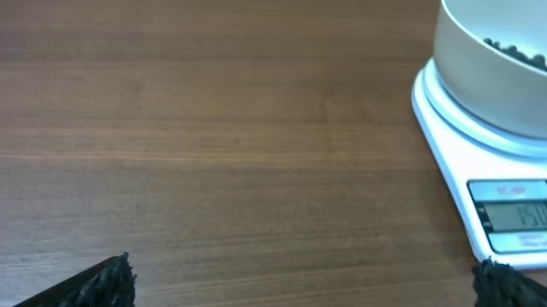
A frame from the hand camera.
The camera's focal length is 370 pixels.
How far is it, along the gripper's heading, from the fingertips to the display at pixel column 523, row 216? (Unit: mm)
about 136 mm

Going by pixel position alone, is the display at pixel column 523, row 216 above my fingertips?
yes

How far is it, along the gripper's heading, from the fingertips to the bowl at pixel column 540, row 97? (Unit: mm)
about 152 mm

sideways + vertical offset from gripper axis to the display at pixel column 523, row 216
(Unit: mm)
right 145 mm, down 81 mm

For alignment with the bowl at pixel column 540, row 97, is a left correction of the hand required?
no

